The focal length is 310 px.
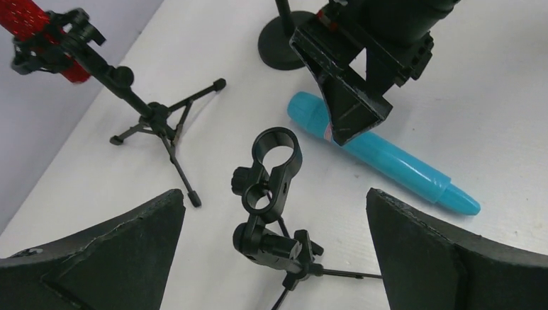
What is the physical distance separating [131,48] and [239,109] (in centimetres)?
28.2

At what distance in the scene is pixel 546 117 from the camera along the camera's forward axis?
1.076 feet

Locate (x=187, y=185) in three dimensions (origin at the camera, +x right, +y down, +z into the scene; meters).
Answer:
(-0.109, 0.038, 0.388)

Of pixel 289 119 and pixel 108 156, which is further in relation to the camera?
pixel 108 156

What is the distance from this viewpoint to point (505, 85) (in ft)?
1.169

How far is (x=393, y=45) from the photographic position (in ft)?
0.795

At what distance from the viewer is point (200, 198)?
39.9 cm

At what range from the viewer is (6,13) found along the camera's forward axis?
0.965 feet

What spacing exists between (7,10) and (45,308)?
1.159ft

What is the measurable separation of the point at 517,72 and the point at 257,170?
36.5 centimetres

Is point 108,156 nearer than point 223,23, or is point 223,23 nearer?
point 108,156

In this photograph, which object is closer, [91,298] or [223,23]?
[91,298]

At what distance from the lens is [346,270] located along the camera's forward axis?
317mm

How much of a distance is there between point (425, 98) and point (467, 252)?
34.8 cm

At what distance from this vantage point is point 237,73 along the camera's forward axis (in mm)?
475

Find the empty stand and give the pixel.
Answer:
(276, 152)

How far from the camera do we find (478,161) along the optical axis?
328 mm

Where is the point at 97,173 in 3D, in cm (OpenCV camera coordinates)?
(-26.6, 2.8, 46.3)
